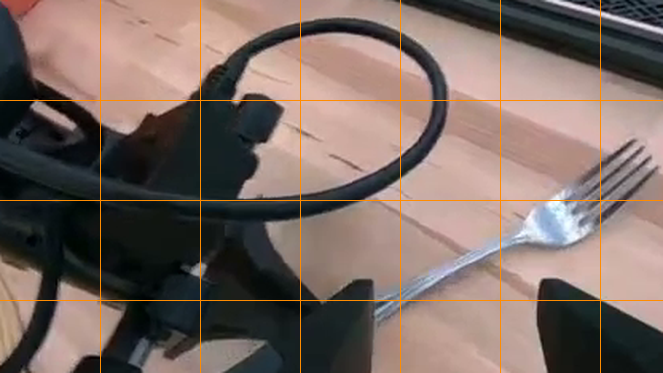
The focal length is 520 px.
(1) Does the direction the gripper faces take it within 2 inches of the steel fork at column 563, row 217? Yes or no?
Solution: No.
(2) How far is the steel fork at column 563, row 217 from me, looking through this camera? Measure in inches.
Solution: 10.7 inches.
